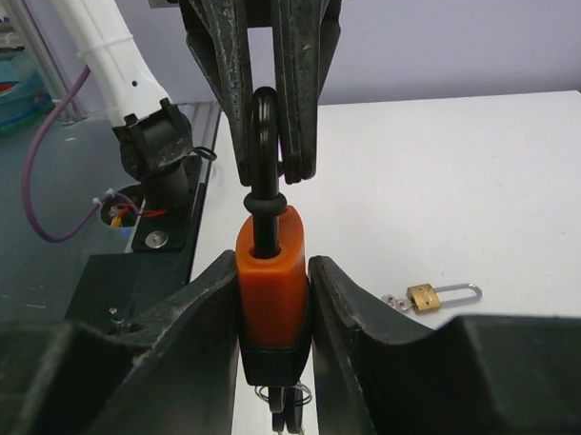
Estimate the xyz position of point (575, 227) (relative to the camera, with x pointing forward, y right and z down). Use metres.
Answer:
(0.482, 0.366, 0.012)

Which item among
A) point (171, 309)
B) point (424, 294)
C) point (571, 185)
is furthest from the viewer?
point (571, 185)

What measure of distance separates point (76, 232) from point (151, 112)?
0.218 metres

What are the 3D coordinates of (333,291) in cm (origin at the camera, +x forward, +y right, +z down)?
(10.2, 1.2, 2.0)

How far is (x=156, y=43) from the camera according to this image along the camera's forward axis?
0.679 m

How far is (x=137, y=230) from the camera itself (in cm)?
50.5

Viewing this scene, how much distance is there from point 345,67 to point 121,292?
56.4cm

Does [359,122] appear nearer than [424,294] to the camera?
No

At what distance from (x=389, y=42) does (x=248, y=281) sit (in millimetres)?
706

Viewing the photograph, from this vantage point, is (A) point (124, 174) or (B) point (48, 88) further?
(B) point (48, 88)

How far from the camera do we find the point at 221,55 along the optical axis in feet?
0.309

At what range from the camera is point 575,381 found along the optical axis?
0.103 feet

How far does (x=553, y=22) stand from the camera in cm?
67.1

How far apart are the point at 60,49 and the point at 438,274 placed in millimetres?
726

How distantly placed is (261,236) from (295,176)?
0.065 ft

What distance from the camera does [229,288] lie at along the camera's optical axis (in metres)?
0.101

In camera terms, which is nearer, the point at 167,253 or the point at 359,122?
the point at 167,253

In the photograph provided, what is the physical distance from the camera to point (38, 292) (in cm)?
45.0

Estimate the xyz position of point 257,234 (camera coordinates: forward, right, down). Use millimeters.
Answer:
(108, -9, 5)

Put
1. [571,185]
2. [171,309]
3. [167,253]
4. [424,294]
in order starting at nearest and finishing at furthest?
1. [171,309]
2. [424,294]
3. [167,253]
4. [571,185]

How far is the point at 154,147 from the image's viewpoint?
0.440 m

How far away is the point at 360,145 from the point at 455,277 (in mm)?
285

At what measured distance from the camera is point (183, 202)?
0.534m
